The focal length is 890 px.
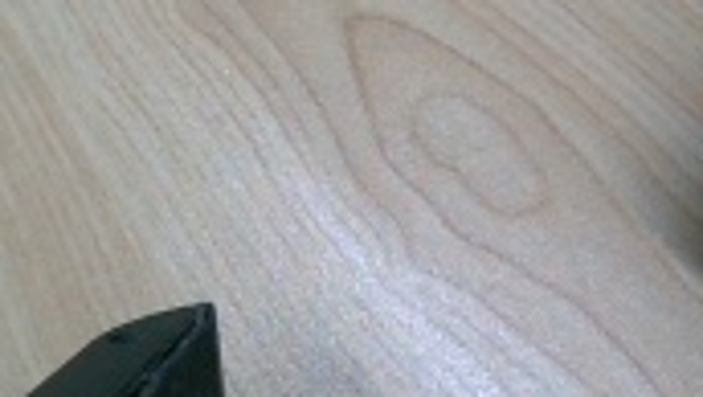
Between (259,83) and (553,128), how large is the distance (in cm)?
4.4

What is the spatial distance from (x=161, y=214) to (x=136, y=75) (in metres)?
0.03

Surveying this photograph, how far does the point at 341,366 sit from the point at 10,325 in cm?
4.2

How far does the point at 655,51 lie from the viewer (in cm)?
12.9

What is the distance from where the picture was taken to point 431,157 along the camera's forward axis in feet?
0.41

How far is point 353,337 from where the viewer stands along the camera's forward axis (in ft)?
0.36

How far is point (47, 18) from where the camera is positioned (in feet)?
0.49

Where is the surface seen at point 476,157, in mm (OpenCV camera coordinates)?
(18, -6, 123)

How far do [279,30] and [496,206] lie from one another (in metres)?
0.05

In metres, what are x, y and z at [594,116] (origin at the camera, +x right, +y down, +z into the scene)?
(0.035, -0.012, 0.124)

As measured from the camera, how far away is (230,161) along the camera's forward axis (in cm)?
12.9

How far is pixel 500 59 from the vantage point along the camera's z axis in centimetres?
13.3

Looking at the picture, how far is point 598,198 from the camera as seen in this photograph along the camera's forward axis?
0.382ft

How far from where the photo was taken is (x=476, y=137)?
0.412ft

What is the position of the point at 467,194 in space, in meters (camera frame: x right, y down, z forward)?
(0.016, -0.001, 0.120)

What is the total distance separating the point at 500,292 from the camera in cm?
11.1

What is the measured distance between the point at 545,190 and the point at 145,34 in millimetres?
67

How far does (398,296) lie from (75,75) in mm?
62
